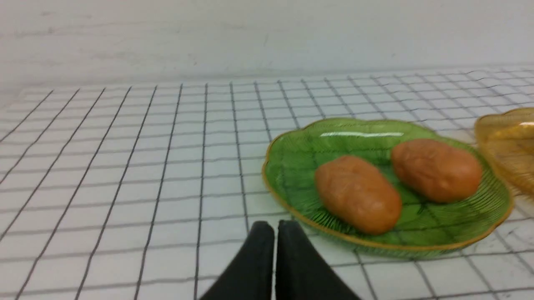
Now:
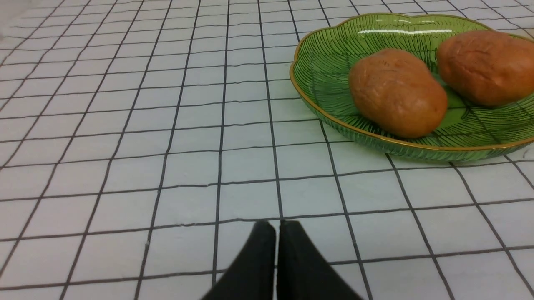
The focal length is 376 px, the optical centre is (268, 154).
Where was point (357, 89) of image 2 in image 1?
[323, 190]
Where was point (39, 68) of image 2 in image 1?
[21, 162]
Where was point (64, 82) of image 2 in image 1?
[45, 177]
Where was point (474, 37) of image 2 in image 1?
[420, 143]
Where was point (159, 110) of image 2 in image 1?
[139, 205]
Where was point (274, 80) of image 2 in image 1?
[248, 175]
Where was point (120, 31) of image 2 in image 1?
[103, 126]
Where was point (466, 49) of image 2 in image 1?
[415, 154]
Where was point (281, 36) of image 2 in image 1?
[254, 133]
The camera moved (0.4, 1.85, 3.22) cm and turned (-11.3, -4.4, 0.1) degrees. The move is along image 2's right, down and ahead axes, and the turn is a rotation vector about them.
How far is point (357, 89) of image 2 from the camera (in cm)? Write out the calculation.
Same point in image 1: (323, 190)
Lens distortion: small
With the camera's turn undone = (323, 190) rotated by (11.3, 4.4, -0.1) degrees = (353, 115)
Disparity in y = 115 - 89 = 26 px
Pixels from centre = 115 - 154 = -39 px
Depth = (focal length · move down - pixels from centre · move ahead) / disparity = (376 · 1.85 - (-39) · 3.22) / 26 = (695.6 - (-125.58)) / 26 = 821.18 / 26 = 31.6 cm
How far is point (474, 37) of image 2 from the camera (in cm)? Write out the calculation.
Same point in image 1: (420, 143)
Lens distortion: small
With the camera's turn undone = (420, 143) rotated by (11.3, 4.4, -0.1) degrees = (459, 65)
Disparity in y = 65 - 37 = 28 px
Pixels from centre = 65 - 154 = -89 px
Depth = (focal length · move down - pixels from centre · move ahead) / disparity = (376 · 1.85 - (-89) · 3.22) / 28 = (695.6 - (-286.58)) / 28 = 982.18 / 28 = 35.1 cm
